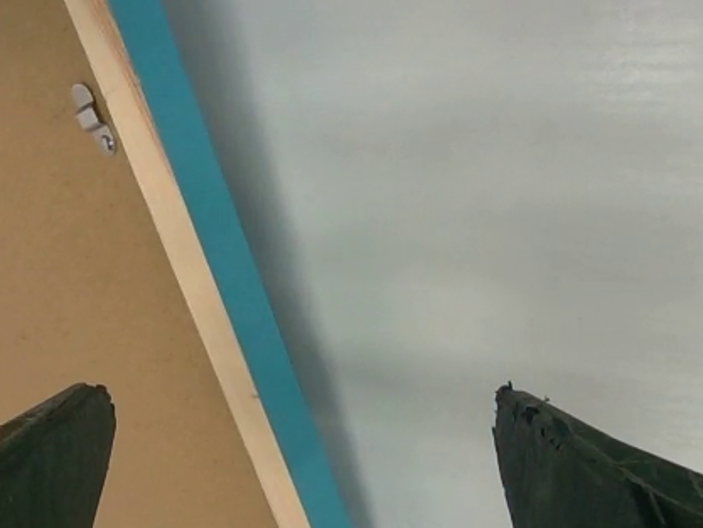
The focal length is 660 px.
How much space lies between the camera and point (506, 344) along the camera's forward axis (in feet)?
0.65

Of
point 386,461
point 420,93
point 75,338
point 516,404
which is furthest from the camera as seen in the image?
point 75,338

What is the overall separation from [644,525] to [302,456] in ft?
0.44

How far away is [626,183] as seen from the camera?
0.560 ft

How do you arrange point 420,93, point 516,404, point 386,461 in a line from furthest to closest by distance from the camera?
point 386,461 > point 420,93 > point 516,404

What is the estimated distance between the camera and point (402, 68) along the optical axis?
190mm

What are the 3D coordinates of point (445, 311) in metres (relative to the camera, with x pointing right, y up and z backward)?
(0.029, -0.015, -0.204)

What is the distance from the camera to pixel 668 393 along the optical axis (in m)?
0.18

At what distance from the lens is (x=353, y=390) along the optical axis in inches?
9.02

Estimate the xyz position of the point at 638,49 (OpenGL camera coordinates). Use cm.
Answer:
(6.7, 5.0, -16.2)

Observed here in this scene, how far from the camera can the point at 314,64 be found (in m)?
0.20

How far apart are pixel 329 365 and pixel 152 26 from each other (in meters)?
0.12

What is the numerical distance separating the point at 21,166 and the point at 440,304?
0.17 metres

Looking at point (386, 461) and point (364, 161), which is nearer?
point (364, 161)

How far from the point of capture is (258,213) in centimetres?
22.6

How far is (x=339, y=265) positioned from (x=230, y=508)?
113 mm

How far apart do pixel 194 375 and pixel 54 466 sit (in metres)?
0.13

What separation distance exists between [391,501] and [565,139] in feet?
0.45

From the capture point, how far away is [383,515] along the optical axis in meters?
0.24

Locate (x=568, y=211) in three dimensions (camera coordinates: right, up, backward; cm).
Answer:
(5.7, 1.3, -17.9)

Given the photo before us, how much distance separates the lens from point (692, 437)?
18.0cm

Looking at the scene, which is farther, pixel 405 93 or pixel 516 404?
pixel 405 93
